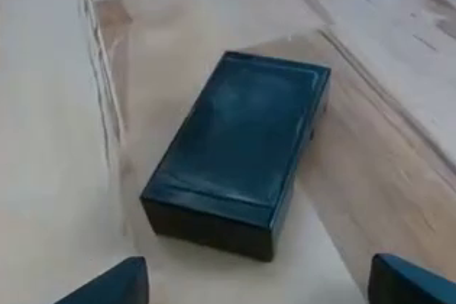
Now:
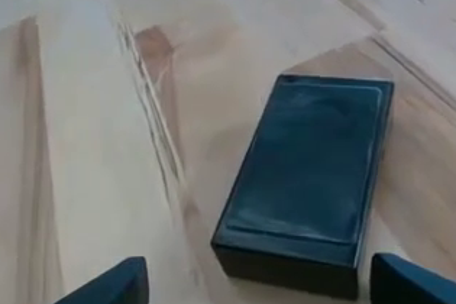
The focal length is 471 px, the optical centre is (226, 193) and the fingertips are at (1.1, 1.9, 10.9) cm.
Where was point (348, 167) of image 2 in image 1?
[278, 140]
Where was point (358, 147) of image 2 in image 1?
[290, 123]
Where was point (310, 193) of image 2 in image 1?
[239, 159]
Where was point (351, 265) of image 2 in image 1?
[267, 226]
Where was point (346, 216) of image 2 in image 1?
[271, 182]
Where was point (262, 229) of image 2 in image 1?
[191, 188]
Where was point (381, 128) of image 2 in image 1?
[313, 107]
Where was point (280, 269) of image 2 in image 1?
[203, 227]
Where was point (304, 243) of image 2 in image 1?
[228, 204]
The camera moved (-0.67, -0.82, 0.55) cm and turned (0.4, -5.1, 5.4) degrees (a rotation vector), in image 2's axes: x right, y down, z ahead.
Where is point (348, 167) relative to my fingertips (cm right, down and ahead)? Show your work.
In image 1: (278, 140)
Lens distortion: small
With the camera's turn undone = (278, 140) rotated by (-0.4, 5.1, -5.4) degrees = (316, 136)
Shift in x = 316 - 348 = -32 px
Pixels from centre = 316 - 226 = 90 px
Depth = (focal length * move right - pixels from centre * move ahead) / shift = (471 * (-0.67) - 90 * 0.55) / (-32) = (-315.57 - 49.5) / (-32) = -365.07 / (-32) = 11.4 cm
Right of the camera = (x - centre x) * depth / focal length = (348 - 226) * 11.4 / 471 = 3.0 cm
Down from the camera = (y - centre y) * depth / focal length = (167 - 193) * 11.4 / 471 = -0.6 cm
From the fingertips = (right, down, depth) - fingertips = (3.0, -0.6, 11.4) - (1.1, 1.9, 10.9) = (1.9, -2.5, 0.5) cm
Between the fingers? no
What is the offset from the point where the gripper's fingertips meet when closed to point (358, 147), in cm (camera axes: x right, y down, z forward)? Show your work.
In image 1: (290, 123)
Lens distortion: small
With the camera's turn undone = (290, 123) rotated by (-0.4, 5.1, -5.4) degrees = (326, 118)
Shift in x = 326 - 358 = -32 px
Pixels from centre = 326 - 226 = 100 px
Depth = (focal length * move right - pixels from centre * move ahead) / shift = (471 * (-0.67) - 100 * 0.55) / (-32) = (-315.57 - 55) / (-32) = -370.57 / (-32) = 11.6 cm
Right of the camera = (x - centre x) * depth / focal length = (358 - 226) * 11.6 / 471 = 3.3 cm
Down from the camera = (y - centre y) * depth / focal length = (147 - 193) * 11.6 / 471 = -1.1 cm
From the fingertips = (right, down, depth) - fingertips = (3.3, -1.1, 11.6) - (1.1, 1.9, 10.9) = (2.2, -3.0, 0.7) cm
Between the fingers? no
